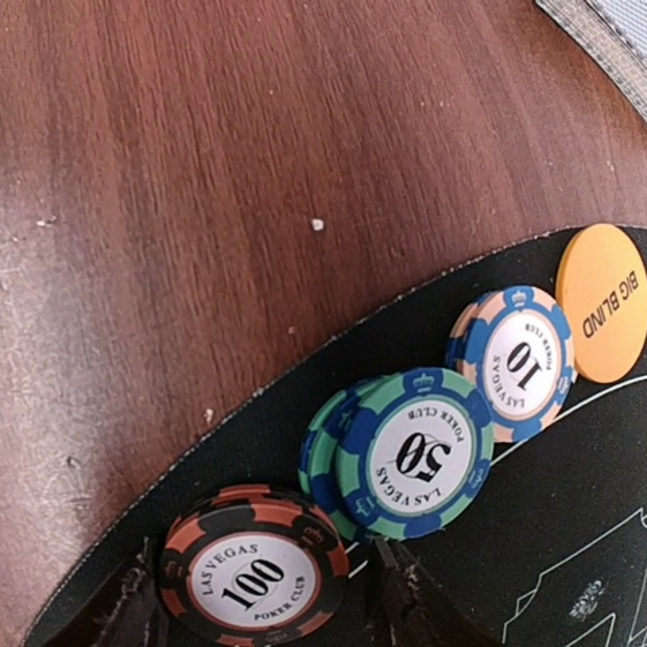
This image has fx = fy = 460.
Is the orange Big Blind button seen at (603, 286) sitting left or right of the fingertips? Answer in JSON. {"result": "right"}
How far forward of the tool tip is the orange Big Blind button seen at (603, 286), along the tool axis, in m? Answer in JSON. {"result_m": 0.043}
